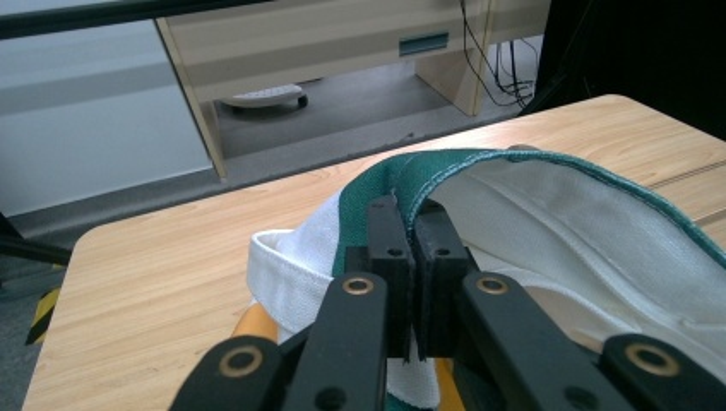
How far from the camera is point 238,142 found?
1.711 metres

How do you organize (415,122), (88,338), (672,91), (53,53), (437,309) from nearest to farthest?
(437,309)
(88,338)
(53,53)
(672,91)
(415,122)

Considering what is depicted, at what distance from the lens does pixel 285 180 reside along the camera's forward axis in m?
0.480

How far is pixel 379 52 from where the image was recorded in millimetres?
1448

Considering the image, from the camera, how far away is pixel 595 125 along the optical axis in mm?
536

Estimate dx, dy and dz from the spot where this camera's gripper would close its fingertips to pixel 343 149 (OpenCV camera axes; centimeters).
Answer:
(-9.8, -24.9, 149.8)

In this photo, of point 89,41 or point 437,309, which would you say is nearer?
point 437,309

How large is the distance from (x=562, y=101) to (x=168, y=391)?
1.574 m

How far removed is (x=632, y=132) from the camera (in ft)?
1.697

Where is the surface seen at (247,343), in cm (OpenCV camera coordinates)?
(-1.9, 2.2, 6.0)

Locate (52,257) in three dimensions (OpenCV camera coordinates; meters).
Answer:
(-0.934, 0.156, 1.105)

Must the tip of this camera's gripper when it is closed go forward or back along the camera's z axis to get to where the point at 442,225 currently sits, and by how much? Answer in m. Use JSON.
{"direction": "back", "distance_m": 0.020}

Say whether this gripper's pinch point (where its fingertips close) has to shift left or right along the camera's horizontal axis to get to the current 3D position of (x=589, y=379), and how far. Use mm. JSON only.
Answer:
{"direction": "right", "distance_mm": 21}

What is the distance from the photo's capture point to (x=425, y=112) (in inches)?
71.66

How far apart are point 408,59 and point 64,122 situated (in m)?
1.238

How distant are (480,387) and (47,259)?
142.5 cm

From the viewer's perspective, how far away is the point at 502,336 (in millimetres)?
57

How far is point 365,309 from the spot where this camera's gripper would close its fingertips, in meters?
0.050

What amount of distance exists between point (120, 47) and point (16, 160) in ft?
1.741

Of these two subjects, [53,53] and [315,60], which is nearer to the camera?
[53,53]

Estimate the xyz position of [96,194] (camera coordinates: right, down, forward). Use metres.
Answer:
(-0.999, -0.042, 1.380)

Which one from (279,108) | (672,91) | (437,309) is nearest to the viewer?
(437,309)

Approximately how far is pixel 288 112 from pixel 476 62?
93.5 cm

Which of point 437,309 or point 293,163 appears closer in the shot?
point 437,309

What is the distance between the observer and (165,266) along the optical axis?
1.247 ft

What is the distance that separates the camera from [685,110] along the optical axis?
123.1 cm

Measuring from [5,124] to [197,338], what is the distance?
1321 millimetres
